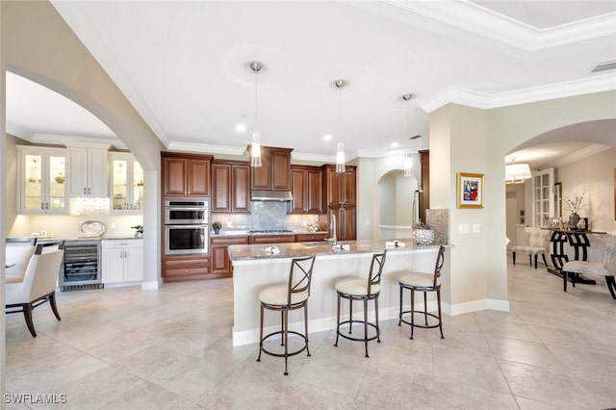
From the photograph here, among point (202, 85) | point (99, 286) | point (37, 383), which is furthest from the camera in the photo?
point (99, 286)

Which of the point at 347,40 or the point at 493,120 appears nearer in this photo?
the point at 347,40

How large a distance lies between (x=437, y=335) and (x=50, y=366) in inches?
149

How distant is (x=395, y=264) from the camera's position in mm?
3377

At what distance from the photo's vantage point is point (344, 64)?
264 cm

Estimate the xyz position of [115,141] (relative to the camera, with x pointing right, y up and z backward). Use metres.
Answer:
(-3.92, 1.29, -5.23)

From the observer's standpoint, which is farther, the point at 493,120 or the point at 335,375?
the point at 493,120

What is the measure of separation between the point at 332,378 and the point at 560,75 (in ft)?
13.2

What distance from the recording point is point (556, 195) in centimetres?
678

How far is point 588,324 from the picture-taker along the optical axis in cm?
306

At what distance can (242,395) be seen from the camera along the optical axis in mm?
1921

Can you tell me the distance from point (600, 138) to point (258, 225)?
6068 millimetres

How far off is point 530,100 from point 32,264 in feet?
20.7

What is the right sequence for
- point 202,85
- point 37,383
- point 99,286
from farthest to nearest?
1. point 99,286
2. point 202,85
3. point 37,383

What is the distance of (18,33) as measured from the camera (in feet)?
4.87

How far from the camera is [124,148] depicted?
5465mm

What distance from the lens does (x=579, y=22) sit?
2.30 meters

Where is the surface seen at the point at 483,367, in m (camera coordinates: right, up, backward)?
(1.54, -1.42, -2.25)

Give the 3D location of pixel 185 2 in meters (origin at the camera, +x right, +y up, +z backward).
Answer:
(-0.89, 1.47, -1.86)

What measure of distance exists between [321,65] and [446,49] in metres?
1.17

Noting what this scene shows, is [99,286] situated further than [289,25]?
Yes

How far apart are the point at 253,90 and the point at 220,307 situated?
3029 mm

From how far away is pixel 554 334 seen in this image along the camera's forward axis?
2820mm
